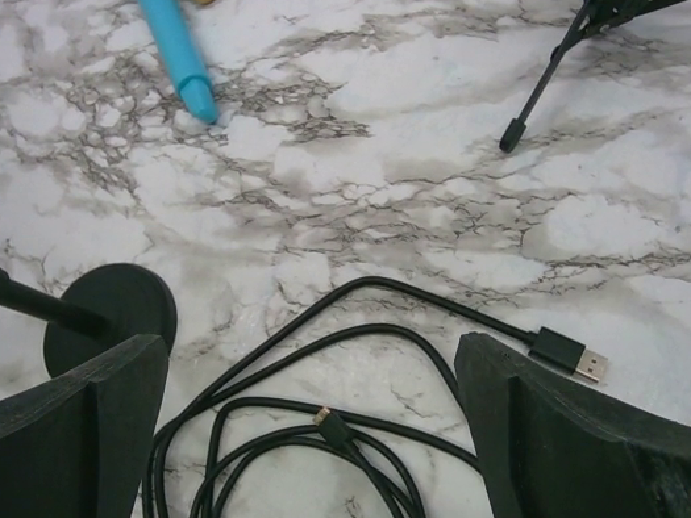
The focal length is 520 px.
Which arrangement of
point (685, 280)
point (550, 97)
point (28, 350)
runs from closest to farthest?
point (685, 280)
point (550, 97)
point (28, 350)

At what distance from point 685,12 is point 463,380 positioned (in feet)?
1.206

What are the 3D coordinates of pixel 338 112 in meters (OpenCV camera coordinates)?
(-0.005, -0.116, 0.414)

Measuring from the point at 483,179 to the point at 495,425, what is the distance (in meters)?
0.269

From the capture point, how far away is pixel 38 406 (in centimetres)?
8.9

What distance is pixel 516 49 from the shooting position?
394 millimetres

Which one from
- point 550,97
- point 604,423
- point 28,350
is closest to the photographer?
point 604,423

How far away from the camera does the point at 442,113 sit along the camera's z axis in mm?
390

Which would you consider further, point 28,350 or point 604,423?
point 28,350

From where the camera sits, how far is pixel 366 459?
0.307 meters

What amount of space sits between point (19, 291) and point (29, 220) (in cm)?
19.3

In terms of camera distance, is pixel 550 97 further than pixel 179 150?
No

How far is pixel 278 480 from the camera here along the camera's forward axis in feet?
1.044

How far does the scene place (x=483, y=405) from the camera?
0.124 m

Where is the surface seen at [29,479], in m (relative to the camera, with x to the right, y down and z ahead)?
(-0.051, 0.035, 0.079)

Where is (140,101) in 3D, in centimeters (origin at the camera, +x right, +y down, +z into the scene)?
(-19.1, -14.6, 47.9)

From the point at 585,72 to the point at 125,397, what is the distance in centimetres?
37.5

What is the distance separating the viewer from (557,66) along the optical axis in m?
0.346

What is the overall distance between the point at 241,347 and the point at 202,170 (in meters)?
0.159

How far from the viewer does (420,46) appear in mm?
419

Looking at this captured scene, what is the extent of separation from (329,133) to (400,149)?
0.060m

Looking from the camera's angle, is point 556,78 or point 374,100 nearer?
point 556,78

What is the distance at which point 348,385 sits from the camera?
1.083 feet
